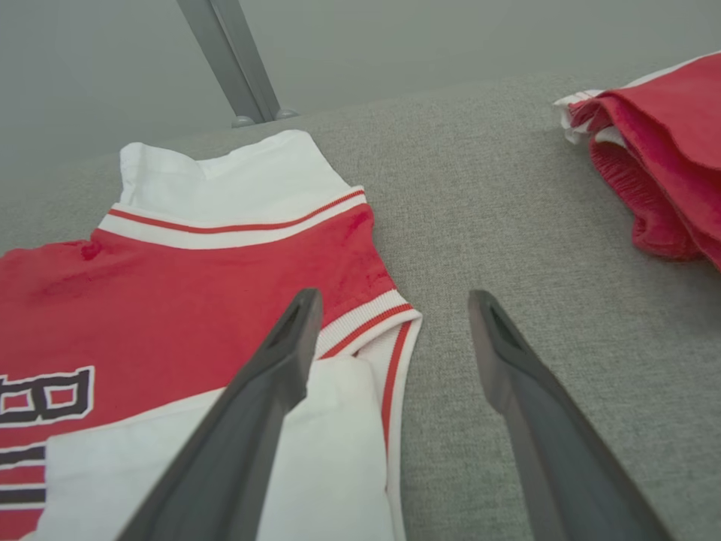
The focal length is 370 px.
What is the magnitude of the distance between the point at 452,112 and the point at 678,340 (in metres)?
0.205

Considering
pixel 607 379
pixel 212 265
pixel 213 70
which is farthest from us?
pixel 213 70

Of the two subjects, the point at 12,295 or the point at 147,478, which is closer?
the point at 147,478

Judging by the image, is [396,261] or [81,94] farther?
[81,94]

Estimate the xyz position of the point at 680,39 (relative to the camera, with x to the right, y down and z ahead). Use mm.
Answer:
(483, -350, 510)

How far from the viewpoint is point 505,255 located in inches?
6.79

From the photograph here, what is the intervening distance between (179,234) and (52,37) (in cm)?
53.6

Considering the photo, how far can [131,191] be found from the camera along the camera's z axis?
23.1cm

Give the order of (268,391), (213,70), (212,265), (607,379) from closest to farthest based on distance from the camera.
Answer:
(268,391) → (607,379) → (212,265) → (213,70)

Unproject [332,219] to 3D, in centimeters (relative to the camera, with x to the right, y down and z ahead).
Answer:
(-1.5, -2.7, 19.4)

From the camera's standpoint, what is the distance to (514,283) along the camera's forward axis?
162 mm

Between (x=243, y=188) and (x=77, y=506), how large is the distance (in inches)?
6.94

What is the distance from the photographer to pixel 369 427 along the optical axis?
0.129 meters

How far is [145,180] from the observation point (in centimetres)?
23.8

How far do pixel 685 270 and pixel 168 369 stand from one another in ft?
0.756

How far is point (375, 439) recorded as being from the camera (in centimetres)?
12.8

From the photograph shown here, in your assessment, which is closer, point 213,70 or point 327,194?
point 327,194

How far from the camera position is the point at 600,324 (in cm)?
14.3

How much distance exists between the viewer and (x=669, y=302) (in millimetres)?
143

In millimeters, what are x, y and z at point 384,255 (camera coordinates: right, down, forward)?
(12, -8, 186)

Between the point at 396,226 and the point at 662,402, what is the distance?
134mm

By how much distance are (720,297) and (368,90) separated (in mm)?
543

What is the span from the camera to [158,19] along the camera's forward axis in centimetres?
50.1
